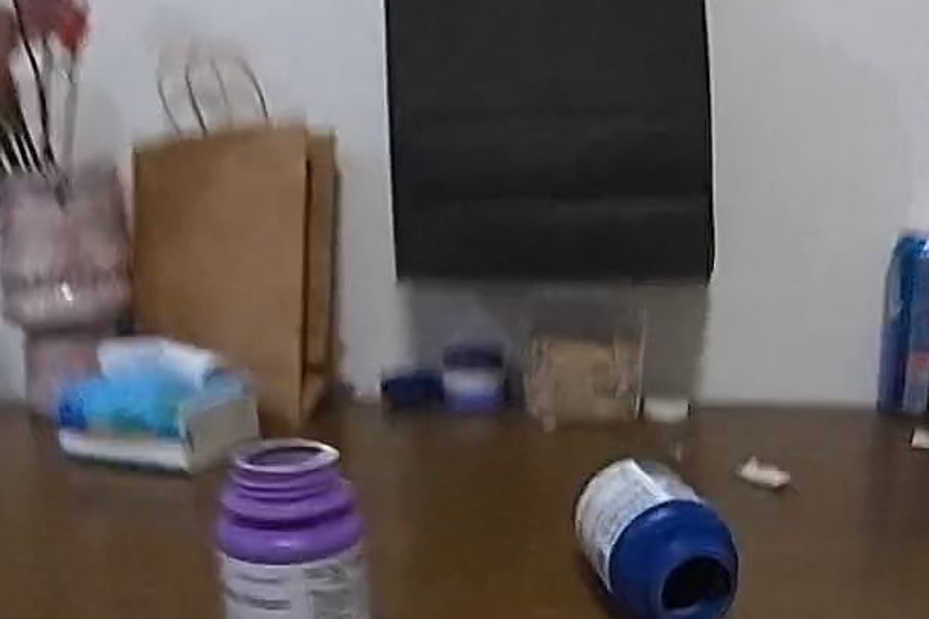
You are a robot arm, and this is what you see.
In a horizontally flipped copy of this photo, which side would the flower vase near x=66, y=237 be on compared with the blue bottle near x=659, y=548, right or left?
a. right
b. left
a
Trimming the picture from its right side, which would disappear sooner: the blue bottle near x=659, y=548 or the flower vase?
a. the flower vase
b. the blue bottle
b
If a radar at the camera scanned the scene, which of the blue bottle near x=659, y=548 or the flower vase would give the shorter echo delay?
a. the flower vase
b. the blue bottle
b
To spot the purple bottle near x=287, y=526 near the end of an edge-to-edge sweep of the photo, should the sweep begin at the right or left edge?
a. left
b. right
b
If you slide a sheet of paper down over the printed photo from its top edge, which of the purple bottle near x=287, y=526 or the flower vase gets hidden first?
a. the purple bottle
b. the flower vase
b
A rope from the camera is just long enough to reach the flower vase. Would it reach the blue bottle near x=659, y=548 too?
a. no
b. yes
b
